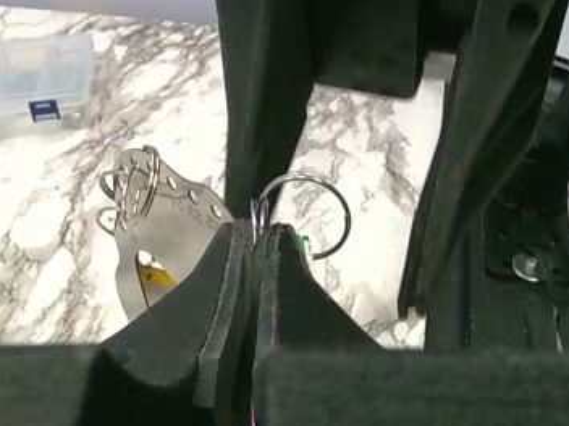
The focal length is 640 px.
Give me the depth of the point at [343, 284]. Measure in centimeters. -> Around 50.0 centimeters.
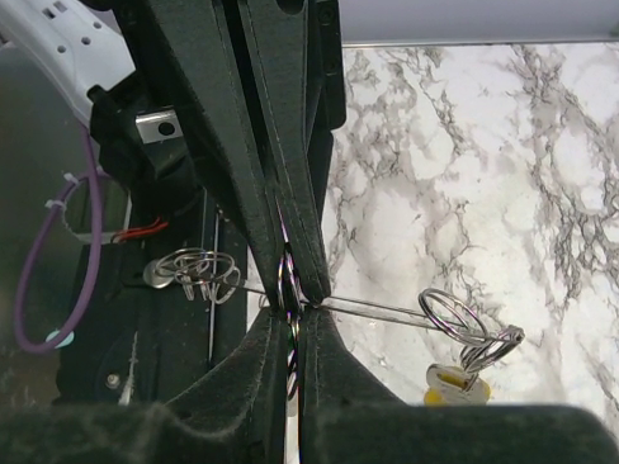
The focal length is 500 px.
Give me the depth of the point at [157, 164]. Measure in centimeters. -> Around 39.0 centimeters.
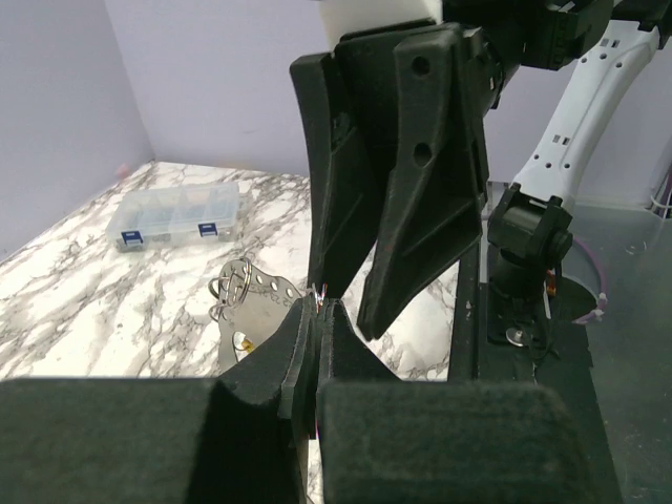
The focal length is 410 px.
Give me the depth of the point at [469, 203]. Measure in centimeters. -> Around 19.3 centimeters.
